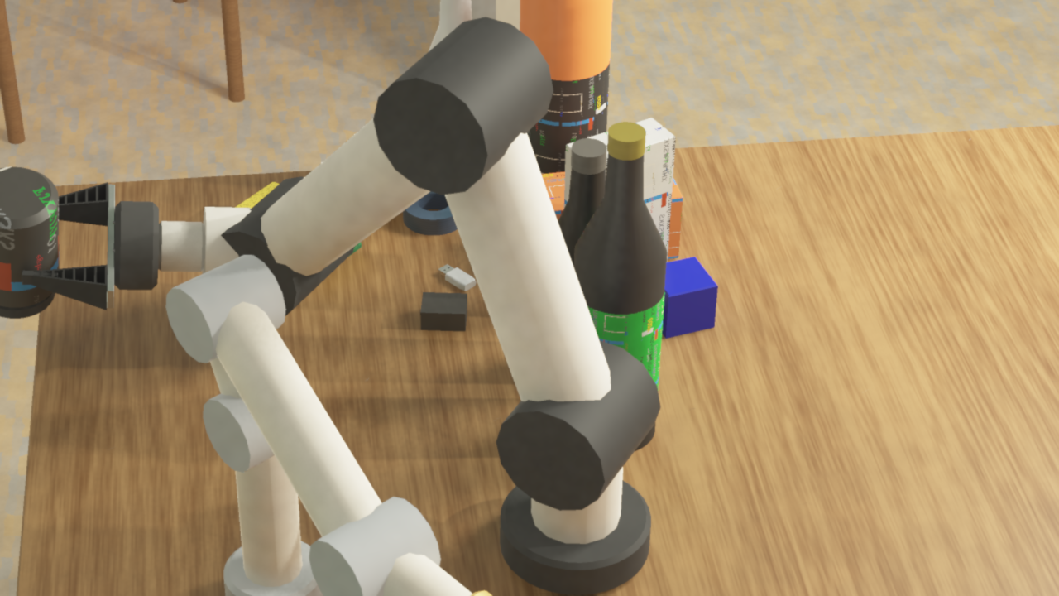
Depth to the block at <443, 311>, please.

192 centimetres

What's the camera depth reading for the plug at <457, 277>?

198 centimetres

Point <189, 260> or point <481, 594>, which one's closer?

point <481, 594>

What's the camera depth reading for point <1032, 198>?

213 centimetres

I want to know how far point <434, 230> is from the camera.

205 centimetres

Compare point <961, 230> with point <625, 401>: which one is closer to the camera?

point <625, 401>

